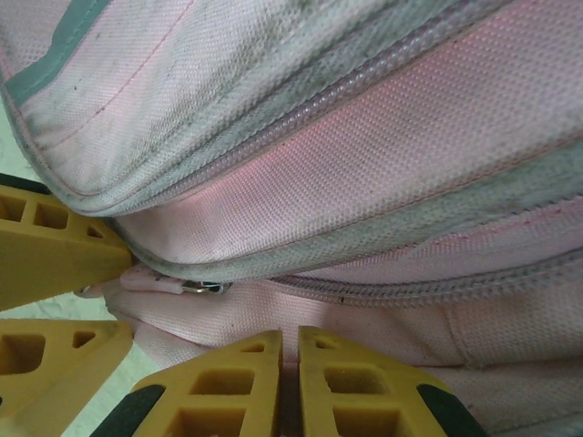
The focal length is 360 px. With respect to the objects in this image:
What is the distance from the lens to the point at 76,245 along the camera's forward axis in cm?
12.1

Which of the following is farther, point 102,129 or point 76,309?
point 76,309

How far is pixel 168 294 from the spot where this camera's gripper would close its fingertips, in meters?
0.05

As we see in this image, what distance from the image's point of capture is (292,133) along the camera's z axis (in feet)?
0.22

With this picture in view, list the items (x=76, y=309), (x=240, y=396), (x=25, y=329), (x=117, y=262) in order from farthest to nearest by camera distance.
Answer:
(x=76, y=309), (x=117, y=262), (x=25, y=329), (x=240, y=396)

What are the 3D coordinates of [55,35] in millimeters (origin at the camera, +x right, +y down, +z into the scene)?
(-70, -54, 107)

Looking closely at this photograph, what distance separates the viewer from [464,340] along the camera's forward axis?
7.2 cm

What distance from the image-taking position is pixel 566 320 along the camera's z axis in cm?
6.3

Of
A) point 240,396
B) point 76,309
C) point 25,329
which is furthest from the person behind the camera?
point 76,309

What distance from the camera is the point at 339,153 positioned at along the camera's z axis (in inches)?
2.57

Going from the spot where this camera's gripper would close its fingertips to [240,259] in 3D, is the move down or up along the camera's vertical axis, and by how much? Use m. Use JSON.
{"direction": "up", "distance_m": 0.024}

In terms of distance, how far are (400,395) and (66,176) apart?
4.32 inches

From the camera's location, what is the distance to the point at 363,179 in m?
0.06

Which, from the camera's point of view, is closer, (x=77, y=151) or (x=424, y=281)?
(x=424, y=281)

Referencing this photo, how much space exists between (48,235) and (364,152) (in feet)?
0.35

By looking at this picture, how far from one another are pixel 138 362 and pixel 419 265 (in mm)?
174

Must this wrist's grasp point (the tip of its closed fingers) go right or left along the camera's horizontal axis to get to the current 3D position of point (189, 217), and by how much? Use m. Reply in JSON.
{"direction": "left", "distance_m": 0.028}

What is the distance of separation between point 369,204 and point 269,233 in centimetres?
2.4

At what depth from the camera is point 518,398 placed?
70 mm

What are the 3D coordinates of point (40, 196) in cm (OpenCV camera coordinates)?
(-8.7, -0.7, 12.5)

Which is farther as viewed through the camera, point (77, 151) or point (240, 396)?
point (77, 151)

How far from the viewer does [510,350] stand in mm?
69

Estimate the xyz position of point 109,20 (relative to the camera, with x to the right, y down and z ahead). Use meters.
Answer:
(-0.047, -0.051, 0.093)

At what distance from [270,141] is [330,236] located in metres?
0.02

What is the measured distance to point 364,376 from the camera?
0.237ft

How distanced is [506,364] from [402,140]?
5.1cm

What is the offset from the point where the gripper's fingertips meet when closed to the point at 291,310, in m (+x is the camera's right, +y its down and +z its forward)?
(0.000, -0.009, 0.002)
